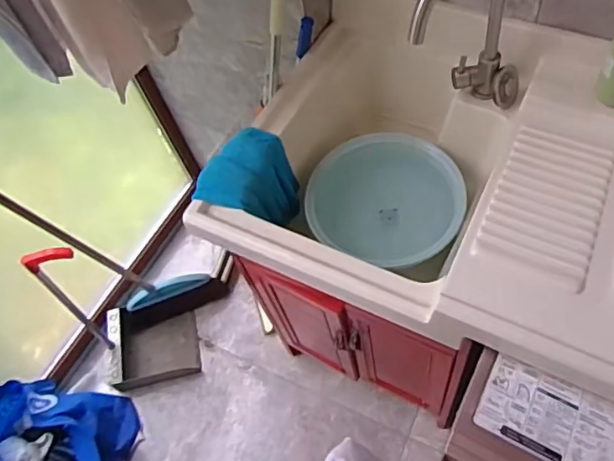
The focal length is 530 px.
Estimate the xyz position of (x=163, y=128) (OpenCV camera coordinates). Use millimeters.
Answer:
(-461, -335, 1793)

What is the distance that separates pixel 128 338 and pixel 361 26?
1190mm

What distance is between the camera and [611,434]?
2.284 feet

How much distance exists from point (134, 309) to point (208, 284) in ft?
0.763

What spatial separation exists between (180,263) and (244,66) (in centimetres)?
84.4

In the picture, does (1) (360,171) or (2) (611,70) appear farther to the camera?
(1) (360,171)

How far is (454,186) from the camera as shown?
106.2 centimetres

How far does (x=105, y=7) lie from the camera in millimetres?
868

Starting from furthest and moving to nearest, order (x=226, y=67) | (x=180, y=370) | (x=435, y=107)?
1. (x=180, y=370)
2. (x=226, y=67)
3. (x=435, y=107)

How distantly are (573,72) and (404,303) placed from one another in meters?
0.538

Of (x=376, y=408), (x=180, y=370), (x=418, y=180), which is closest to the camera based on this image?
(x=418, y=180)

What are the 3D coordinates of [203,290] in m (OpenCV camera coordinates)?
(-0.333, 0.193, 1.847)

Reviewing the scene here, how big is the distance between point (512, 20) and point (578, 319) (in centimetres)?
58.4

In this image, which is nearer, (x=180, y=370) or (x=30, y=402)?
(x=30, y=402)

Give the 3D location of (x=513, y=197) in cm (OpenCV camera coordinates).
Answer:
(34.1, -5.3, 84.4)

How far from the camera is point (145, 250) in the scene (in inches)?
75.94

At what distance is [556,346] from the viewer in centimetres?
70.8

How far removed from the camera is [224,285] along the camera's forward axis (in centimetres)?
186.3

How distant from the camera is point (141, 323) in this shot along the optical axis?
5.844ft

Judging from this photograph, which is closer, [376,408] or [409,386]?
[409,386]

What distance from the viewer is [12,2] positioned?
0.802 meters

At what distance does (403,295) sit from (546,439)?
0.922 ft

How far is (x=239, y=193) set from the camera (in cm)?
97.5
